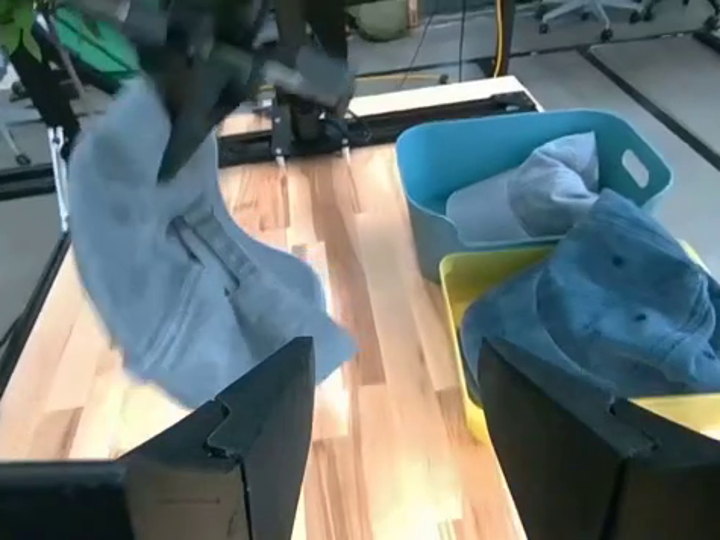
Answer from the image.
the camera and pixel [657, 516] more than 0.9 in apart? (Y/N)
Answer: Y
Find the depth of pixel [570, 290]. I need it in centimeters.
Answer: roughly 42.7 cm
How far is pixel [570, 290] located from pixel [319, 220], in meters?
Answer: roughly 0.368 m
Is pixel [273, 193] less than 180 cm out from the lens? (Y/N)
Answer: Y
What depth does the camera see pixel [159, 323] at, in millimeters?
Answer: roughly 286 mm
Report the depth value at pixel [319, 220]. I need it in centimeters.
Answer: roughly 69.1 cm
